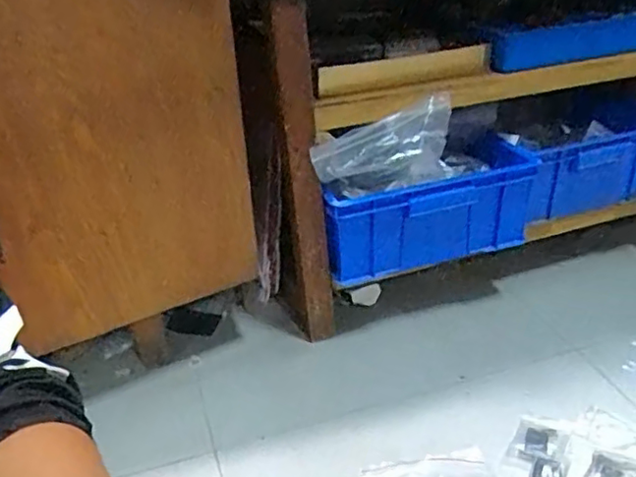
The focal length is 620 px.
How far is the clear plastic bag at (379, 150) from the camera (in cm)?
87.7
